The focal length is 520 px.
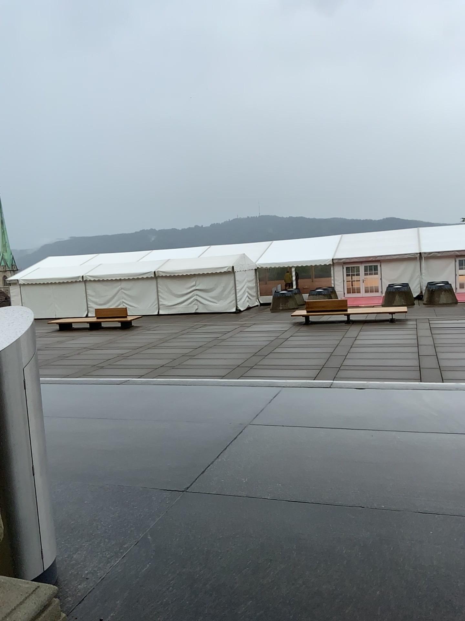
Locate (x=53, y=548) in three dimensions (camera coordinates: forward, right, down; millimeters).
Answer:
(2375, -827, 1098)

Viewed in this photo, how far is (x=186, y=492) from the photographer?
3.24 meters

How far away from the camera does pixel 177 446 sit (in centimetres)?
403

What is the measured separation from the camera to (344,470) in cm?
344

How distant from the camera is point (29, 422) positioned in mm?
2223

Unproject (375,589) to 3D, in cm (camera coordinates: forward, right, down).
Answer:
(219, 60, 119)

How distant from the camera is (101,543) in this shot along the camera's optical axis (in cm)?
269

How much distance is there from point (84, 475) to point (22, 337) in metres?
1.73

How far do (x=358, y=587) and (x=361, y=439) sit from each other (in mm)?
1860

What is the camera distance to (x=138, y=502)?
10.3 ft

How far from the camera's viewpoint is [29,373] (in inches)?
89.1

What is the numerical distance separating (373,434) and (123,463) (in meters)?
1.94

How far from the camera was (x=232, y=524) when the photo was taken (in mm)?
2811

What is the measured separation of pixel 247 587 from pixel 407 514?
1045mm

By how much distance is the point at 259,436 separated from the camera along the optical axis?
4.16 meters

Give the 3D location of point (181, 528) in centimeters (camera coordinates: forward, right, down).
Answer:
(279, -28, 119)
